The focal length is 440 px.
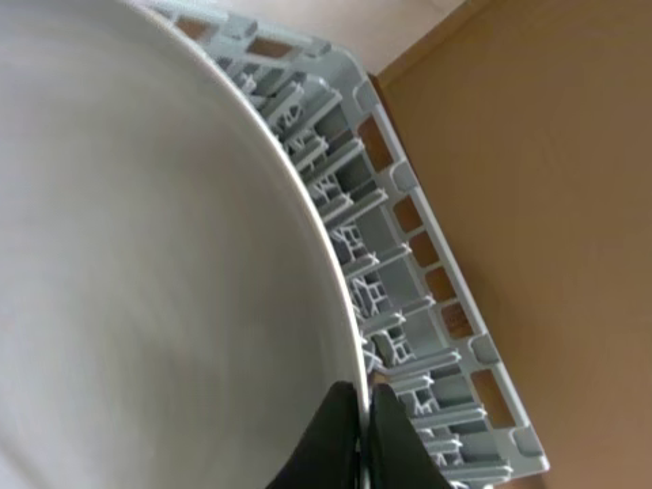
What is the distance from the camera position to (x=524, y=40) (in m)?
0.563

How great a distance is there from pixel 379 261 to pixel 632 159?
325 millimetres

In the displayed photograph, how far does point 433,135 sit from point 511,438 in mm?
428

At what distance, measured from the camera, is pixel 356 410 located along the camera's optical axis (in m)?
0.083

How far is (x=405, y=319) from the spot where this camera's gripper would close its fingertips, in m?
0.358

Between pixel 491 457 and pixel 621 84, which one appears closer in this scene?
pixel 491 457

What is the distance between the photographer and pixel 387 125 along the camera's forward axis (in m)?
0.450

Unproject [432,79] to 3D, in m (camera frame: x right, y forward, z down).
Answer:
(0.162, 0.655, -0.250)

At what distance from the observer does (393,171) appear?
1.460ft

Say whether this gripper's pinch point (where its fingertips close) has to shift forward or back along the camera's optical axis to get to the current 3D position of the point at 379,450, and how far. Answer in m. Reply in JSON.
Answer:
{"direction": "back", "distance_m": 0.030}

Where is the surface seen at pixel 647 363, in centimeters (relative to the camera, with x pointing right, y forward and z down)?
(36.7, 47.3, 13.6)

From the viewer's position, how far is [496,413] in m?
0.417

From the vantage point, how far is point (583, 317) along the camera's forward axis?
51.9cm

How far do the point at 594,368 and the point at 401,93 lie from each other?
477 millimetres

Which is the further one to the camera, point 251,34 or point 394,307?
point 394,307

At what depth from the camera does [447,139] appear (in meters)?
0.639

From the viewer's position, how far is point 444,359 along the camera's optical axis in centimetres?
42.6

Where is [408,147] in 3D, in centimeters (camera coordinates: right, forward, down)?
(13.0, 68.3, -15.2)

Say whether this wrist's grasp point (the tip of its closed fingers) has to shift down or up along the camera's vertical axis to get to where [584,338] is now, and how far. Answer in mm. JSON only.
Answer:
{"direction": "down", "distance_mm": 82}

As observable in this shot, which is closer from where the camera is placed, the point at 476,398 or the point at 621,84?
the point at 476,398

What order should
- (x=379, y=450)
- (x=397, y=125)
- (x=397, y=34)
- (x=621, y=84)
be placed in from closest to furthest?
(x=379, y=450) < (x=621, y=84) < (x=397, y=34) < (x=397, y=125)

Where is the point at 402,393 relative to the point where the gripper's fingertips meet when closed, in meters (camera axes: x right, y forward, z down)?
(0.068, 0.329, 0.110)

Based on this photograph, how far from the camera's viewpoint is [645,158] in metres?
0.475

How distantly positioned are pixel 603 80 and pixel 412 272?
0.338m

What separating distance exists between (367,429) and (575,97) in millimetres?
578

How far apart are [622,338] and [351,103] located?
0.414m

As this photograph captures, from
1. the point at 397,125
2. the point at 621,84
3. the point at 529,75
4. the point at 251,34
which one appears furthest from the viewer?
the point at 397,125
